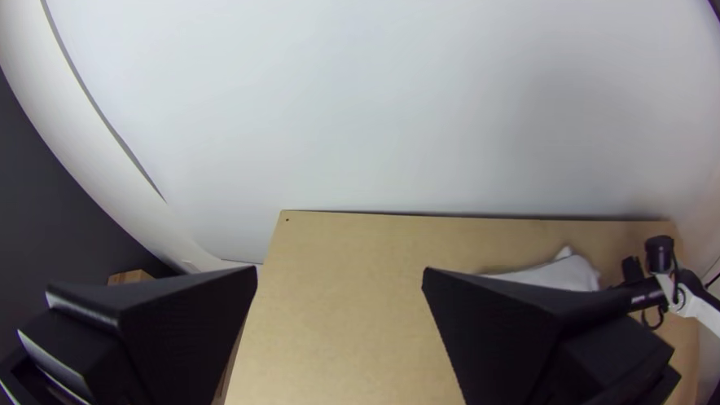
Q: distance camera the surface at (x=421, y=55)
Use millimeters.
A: Close to 342 mm.
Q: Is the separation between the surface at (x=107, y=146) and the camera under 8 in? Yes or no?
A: No
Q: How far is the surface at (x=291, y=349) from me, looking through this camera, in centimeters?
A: Roughly 44.2 cm.
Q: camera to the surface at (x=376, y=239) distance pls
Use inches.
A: I'd say 22.4 in.
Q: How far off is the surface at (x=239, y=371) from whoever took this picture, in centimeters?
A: Looks like 41.4 cm.
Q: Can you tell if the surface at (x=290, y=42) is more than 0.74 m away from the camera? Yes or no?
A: No
